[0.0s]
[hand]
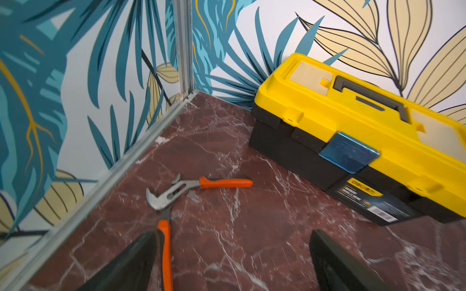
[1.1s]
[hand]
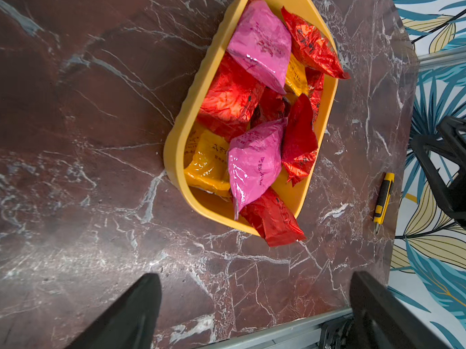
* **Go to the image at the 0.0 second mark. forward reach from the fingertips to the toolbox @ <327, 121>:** 186 mm
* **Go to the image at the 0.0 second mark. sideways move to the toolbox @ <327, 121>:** Right by 153 mm
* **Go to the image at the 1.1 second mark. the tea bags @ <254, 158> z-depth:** 188 mm
